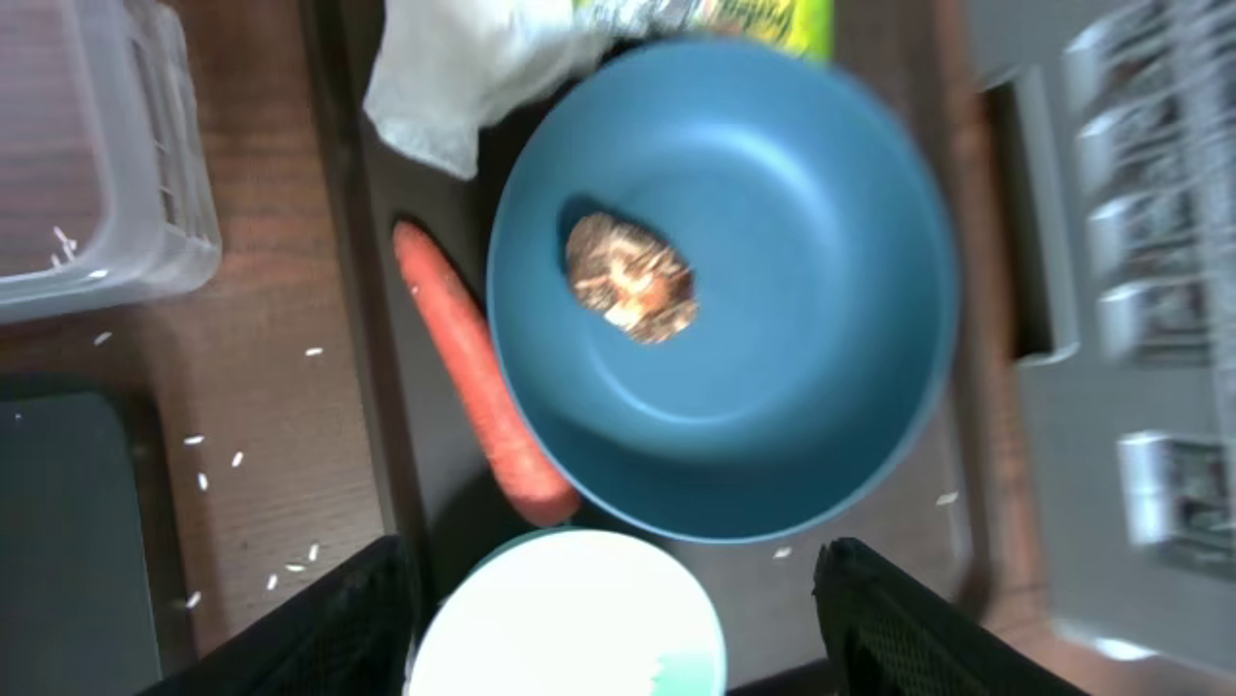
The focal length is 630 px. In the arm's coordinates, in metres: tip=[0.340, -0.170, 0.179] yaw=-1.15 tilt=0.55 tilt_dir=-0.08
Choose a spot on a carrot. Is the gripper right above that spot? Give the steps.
Carrot: at (543, 495)
Where the gripper would land: (506, 442)
Gap right in the picture ≈ 0.015 m
Gap up in the picture ≈ -0.022 m
Picture right, in the arm's axes = (cos(yaw), sin(yaw)) = (cos(-1.15), sin(-1.15)) = (0.408, -0.913)
Picture up, in the arm's axes = (-sin(yaw), cos(yaw)) = (0.913, 0.408)
Move = gap right × picture right + gap up × picture up = 0.015 × (0.408, -0.913) + (-0.022) × (0.913, 0.408) = (-0.014, -0.023) m
Goal = tip + move = (0.340, -0.170) + (-0.014, -0.023) = (0.326, -0.193) m
Distance to move = √((-0.014)² + (-0.023)²) = 0.027 m
Lined up (within 0.02 m)? 0.027 ≥ 0.02, so no
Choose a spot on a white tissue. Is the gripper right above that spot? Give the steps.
White tissue: at (477, 55)
Where the gripper would land: (506, 442)
Gap right in the picture ≈ -0.012 m
Gap up in the picture ≈ 0.157 m
Picture right, in the arm's axes = (cos(yaw), sin(yaw)) = (cos(-1.15), sin(-1.15)) = (0.408, -0.913)
Picture up, in the arm's axes = (-sin(yaw), cos(yaw)) = (0.913, 0.408)
Move = gap right × picture right + gap up × picture up = -0.012 × (0.408, -0.913) + 0.157 × (0.913, 0.408) = (0.138, 0.075) m
Goal = tip + move = (0.340, -0.170) + (0.138, 0.075) = (0.478, -0.095) m
Distance to move = √(0.138² + 0.075²) = 0.157 m
Lined up (within 0.02 m)? 0.157 ≥ 0.02, so no
